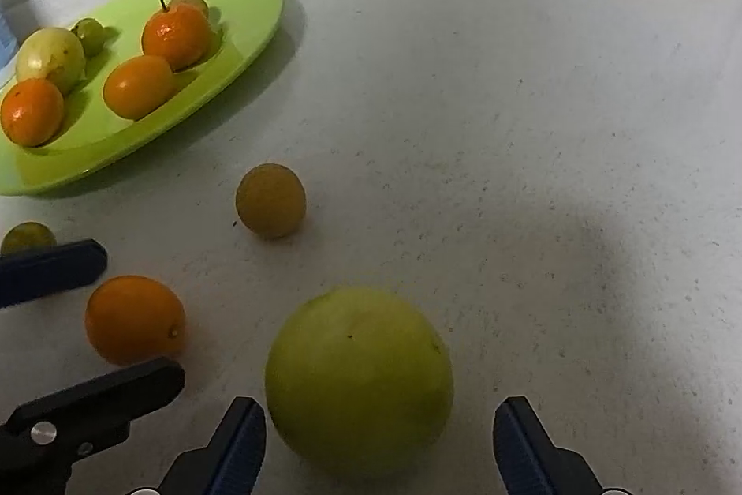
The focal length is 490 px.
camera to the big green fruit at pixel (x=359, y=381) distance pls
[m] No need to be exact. 0.10 m
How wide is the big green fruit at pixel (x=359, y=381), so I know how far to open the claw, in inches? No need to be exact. 2 in
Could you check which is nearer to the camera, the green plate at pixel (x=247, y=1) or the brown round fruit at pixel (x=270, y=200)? the brown round fruit
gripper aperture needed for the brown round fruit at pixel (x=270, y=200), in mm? 26 mm
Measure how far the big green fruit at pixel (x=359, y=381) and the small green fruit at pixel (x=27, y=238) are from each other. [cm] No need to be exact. 16 cm
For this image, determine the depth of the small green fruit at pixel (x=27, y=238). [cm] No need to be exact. 17 cm
